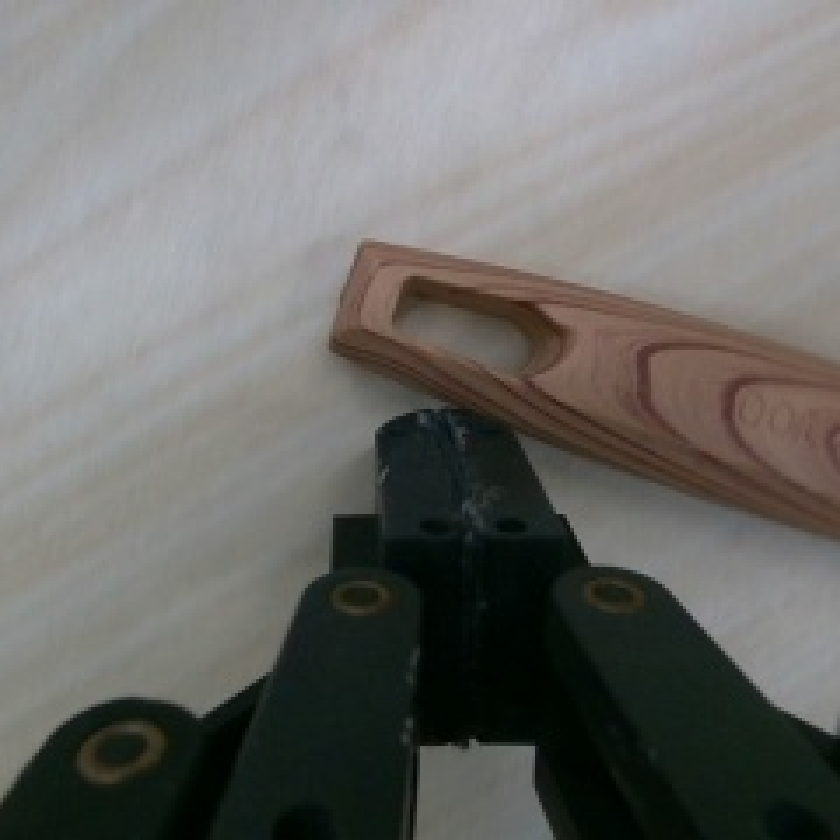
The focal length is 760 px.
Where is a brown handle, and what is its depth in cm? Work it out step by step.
Location: (670, 393)
Edge pixels: (715, 499), (767, 343)
Size in the image = sqrt((767 - 715)^2 + (499 - 343)^2) = 164 px
Actual size: about 2.3 cm
Depth = focal length * actual size / size in the image = 760 * 2.3 / 164 = 10.7 cm
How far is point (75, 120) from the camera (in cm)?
10.1
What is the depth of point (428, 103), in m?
0.105
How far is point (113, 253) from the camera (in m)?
0.103
